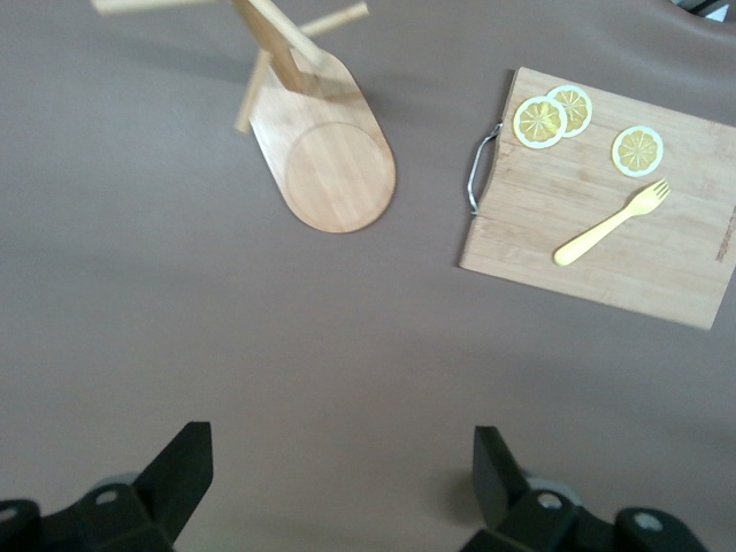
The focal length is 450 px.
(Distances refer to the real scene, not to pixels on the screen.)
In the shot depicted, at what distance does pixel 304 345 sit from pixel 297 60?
1.112ft

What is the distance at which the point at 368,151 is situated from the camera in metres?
0.524

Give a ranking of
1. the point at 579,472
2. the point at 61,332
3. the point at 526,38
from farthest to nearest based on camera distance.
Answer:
the point at 579,472
the point at 61,332
the point at 526,38

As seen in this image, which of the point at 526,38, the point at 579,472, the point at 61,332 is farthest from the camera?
the point at 579,472

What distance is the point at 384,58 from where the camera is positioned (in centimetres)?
51.6

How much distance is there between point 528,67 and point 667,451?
0.534m

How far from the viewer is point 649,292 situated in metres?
0.552

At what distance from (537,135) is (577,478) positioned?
457 mm

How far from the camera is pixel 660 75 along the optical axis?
0.520 m

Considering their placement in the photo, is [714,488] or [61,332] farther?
[714,488]

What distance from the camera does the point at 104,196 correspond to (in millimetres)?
534

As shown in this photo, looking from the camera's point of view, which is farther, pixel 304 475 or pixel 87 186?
pixel 304 475

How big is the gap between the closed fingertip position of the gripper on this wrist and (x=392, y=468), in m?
0.472

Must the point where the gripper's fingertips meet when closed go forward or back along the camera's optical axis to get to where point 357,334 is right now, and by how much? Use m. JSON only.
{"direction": "forward", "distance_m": 0.402}

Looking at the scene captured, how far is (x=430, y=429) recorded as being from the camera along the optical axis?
0.588 meters

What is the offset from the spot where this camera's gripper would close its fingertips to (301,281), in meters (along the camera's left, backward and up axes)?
(0.076, -0.390, 0.062)

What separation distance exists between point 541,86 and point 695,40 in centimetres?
18.6

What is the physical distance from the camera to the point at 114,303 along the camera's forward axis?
0.554 m

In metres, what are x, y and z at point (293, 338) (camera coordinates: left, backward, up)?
(0.099, -0.566, -0.073)

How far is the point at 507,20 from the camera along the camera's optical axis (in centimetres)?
51.1

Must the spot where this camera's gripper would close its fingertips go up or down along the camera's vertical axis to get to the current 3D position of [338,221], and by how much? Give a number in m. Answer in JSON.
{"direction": "up", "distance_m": 0.134}

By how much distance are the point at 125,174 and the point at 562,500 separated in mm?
574

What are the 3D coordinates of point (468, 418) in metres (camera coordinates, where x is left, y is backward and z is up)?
(-0.128, -0.586, -0.181)

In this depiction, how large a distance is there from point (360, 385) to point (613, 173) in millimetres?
404

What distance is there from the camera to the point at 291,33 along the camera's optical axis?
262mm

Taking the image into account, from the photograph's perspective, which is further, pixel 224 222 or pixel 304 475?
pixel 304 475

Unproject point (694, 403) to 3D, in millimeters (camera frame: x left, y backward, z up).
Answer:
(-429, -588, -163)
